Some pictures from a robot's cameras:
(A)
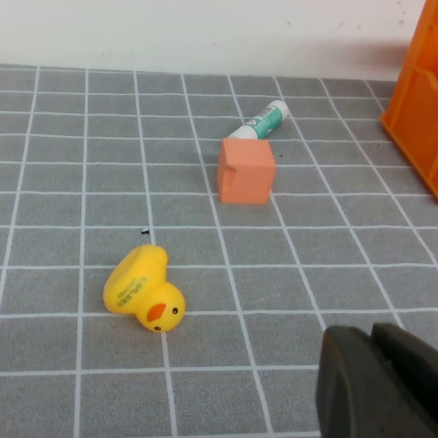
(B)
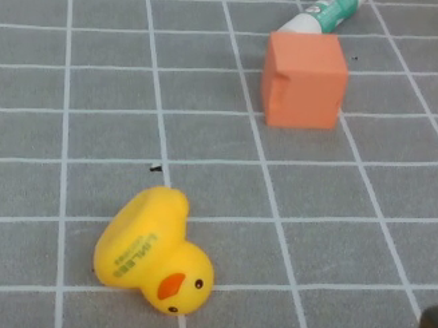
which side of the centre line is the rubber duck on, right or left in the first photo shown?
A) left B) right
A)
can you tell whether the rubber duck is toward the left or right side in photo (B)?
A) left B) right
A)
